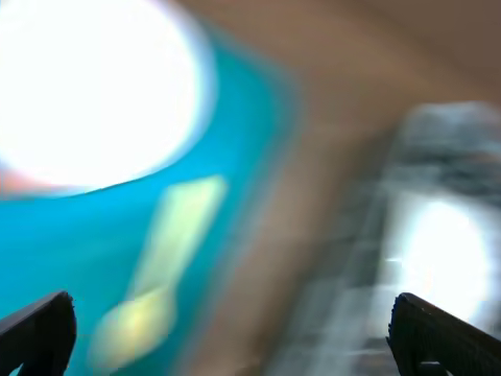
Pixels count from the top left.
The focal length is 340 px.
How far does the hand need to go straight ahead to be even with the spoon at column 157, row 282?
Roughly 15.5 cm.

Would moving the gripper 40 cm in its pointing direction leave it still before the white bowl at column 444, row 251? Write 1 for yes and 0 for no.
0

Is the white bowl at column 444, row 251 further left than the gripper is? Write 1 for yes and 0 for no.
0

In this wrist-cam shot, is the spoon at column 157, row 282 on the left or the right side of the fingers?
Left.

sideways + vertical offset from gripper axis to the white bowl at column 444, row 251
21.0 cm right, 12.6 cm down.

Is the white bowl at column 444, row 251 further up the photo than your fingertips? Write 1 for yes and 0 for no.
1.

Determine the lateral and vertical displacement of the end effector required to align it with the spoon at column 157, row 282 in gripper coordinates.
6.4 cm left, 12.2 cm down.

